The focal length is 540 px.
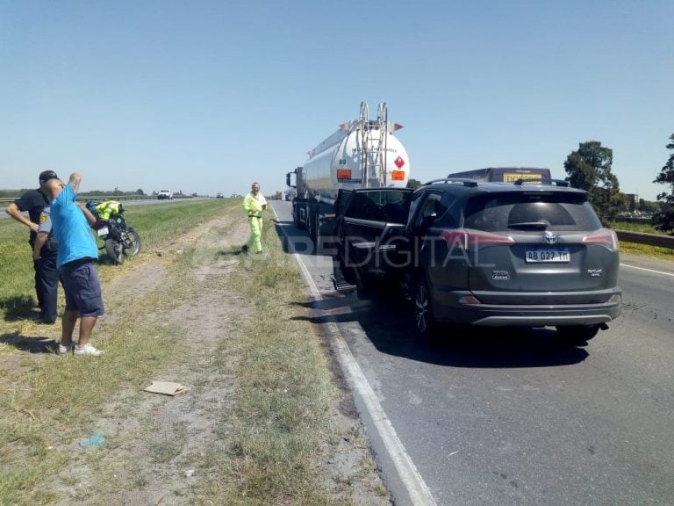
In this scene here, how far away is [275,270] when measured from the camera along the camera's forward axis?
36.4 feet

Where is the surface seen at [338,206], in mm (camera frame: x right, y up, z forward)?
(28, 980, 11398)

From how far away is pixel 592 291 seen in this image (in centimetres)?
542

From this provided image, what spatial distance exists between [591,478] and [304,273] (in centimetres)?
837

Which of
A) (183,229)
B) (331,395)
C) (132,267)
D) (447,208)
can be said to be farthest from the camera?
(183,229)

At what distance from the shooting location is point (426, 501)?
10.4ft

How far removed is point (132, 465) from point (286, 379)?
1702 mm

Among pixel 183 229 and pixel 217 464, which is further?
pixel 183 229

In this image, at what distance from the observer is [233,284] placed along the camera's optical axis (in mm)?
9906

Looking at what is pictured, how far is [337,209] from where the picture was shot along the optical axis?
1141 centimetres

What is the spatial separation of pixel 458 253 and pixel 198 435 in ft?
9.97

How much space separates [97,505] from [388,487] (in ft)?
5.54

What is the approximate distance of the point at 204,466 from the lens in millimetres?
3459

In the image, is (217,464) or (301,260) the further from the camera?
(301,260)

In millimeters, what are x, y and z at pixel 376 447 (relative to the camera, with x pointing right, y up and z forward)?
(284, -1380, 3807)

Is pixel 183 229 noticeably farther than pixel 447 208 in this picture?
Yes

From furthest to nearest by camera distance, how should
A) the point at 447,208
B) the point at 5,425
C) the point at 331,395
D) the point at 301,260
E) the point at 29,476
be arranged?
the point at 301,260 > the point at 447,208 > the point at 331,395 > the point at 5,425 > the point at 29,476

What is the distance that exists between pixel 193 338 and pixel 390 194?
4547mm

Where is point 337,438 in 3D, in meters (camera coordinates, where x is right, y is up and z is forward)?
(0.00, -1.34, 3.87)

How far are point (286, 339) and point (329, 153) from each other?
39.1ft

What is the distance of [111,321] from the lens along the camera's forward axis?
699cm

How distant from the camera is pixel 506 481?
11.1 ft

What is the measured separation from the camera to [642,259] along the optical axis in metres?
15.0
